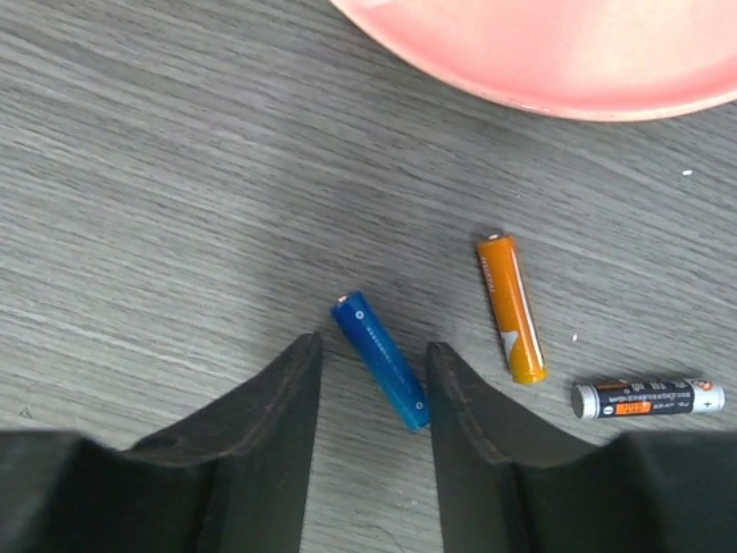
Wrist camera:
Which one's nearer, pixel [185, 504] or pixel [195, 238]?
pixel [185, 504]
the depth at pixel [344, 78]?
about 14.3 cm
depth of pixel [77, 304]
about 14.9 cm
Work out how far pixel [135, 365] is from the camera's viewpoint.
about 15.1 cm
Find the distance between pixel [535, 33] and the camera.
about 13.4 cm
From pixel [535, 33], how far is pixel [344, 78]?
about 5.2 cm
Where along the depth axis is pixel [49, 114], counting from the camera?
about 14.3 cm
